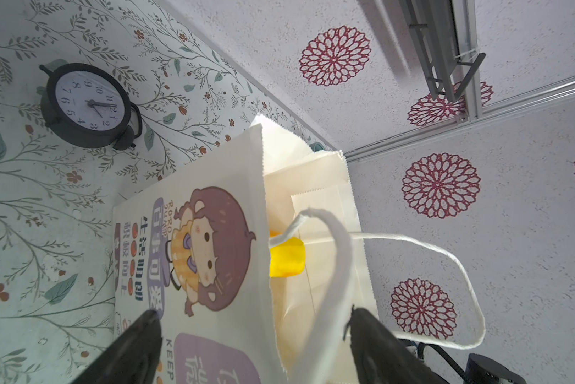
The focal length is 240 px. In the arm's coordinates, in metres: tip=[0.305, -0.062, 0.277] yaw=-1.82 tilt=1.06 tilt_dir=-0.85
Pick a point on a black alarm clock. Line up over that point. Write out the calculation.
Black alarm clock: pixel (86, 106)
Going straight down, the gripper lands at: (87, 293)
Offset right in the picture ≈ -0.047 m
Offset up in the picture ≈ 0.200 m
Picture right, in the arm's axes = (cos(yaw), sin(yaw)) = (cos(-1.82), sin(-1.82)) = (-0.247, -0.969)
Picture up, in the arm's axes = (-sin(yaw), cos(yaw)) = (0.969, -0.247)
Move = offset right · picture right + offset up · picture up = -0.047 · (-0.247, -0.969) + 0.200 · (0.969, -0.247) = (0.205, -0.004) m
Goal = tip + move = (0.305, -0.062) + (0.205, -0.004) = (0.510, -0.066) m
Length of the move = √(0.205² + (-0.004)²) = 0.205 m
Already lined up (within 0.02 m)? 0.205 ≥ 0.02, so no
